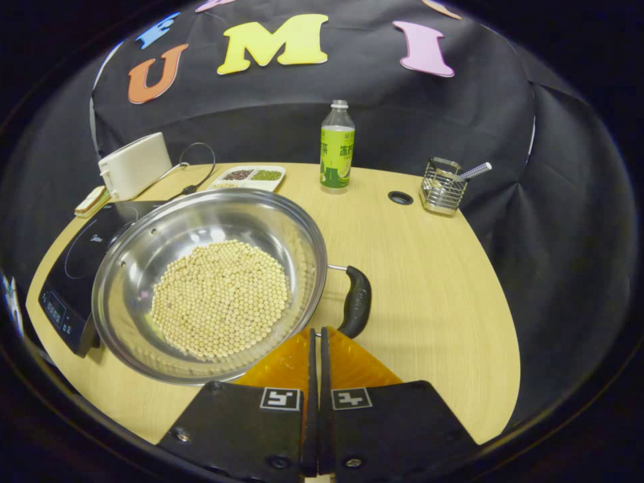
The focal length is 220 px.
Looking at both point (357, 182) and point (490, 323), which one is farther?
point (357, 182)

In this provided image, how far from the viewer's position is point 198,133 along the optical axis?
574 millimetres

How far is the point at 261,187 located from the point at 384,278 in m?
0.310

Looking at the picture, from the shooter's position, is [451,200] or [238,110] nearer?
[451,200]

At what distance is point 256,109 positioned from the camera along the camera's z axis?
0.536m

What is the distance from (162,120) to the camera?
503mm

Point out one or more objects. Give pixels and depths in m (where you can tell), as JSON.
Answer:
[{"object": "steel pot", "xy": [206, 282], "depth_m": 0.239}, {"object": "white toaster", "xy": [133, 164]}, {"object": "wire holder", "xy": [441, 186]}, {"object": "green-labelled bottle", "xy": [337, 147], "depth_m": 0.358}, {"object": "induction cooktop", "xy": [69, 268]}, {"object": "table", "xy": [435, 294], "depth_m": 0.247}]

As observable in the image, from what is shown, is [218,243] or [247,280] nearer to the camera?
[247,280]

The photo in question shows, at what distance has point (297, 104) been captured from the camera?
0.530m

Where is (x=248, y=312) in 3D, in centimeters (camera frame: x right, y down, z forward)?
(-8.0, 8.9, 21.4)

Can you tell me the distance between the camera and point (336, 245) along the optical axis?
316 mm

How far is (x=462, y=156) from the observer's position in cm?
57.2

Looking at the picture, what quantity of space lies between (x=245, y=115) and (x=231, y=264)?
0.587 meters

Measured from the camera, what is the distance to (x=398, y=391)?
61 mm

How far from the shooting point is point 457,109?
45.9 centimetres

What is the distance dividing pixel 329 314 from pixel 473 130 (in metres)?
0.768

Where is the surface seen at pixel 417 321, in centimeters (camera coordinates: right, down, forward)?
(11.2, 10.5, 21.7)

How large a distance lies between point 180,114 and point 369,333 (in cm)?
88.4
